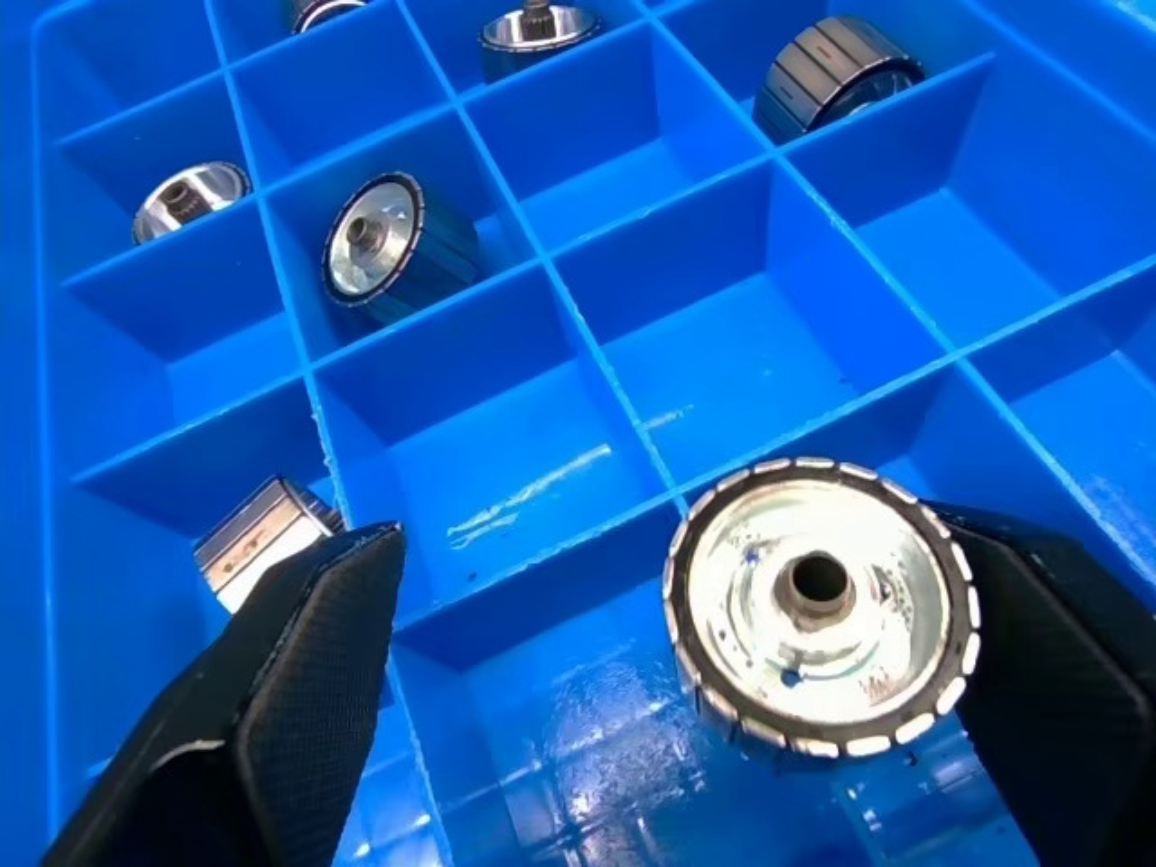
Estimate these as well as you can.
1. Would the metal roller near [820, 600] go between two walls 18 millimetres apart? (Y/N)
N.
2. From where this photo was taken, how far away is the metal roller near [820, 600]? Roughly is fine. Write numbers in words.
Eighty-six millimetres.
